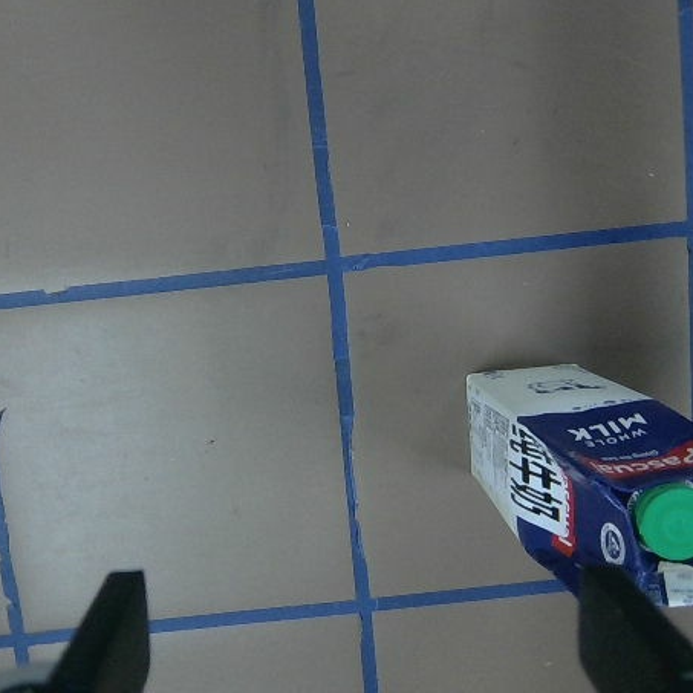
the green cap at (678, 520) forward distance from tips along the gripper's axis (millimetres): 126
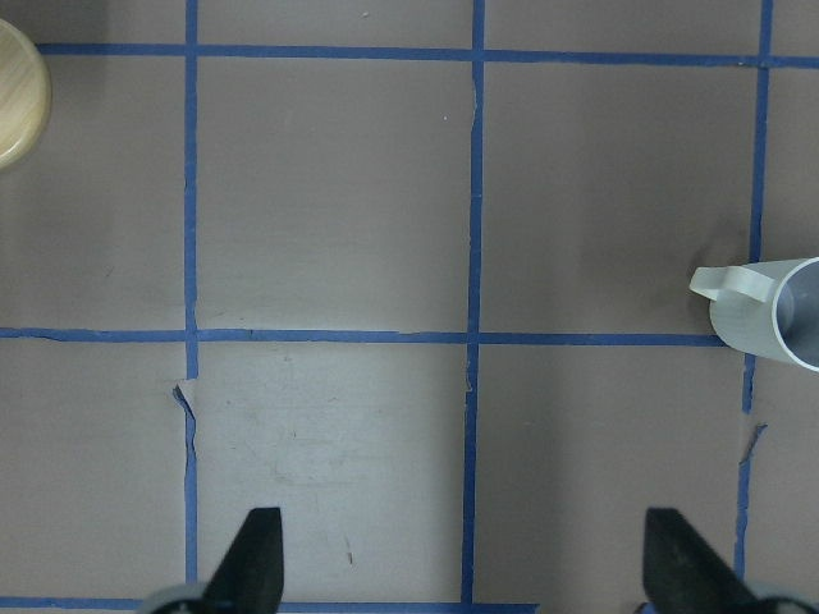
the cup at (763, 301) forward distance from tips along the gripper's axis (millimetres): 268
